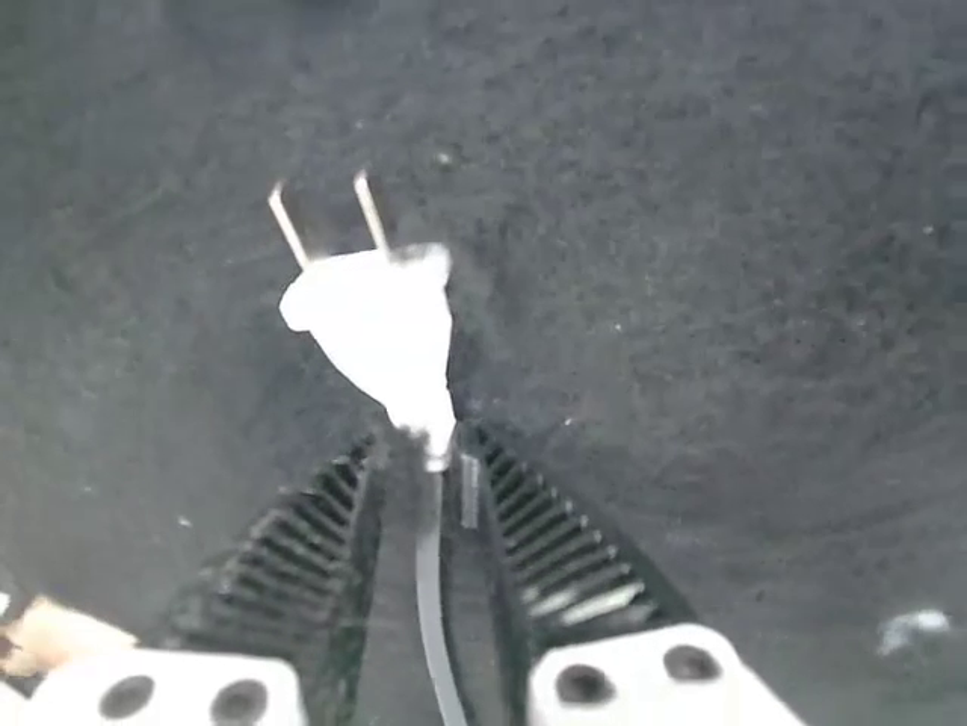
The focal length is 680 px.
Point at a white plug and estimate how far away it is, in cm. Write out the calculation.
Location: (373, 309)
Opposite edges: (329, 358), (443, 247)
Size in pixels = sqrt((443 - 329)^2 + (358 - 247)^2) = 159 px
Real size ≈ 2.5 cm
Distance from the camera = focal length * real size / size in pixels = 680 * 2.5 / 159 = 10.7 cm
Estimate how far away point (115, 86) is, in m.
0.094
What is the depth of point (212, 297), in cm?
10.8
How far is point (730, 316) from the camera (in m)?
0.105
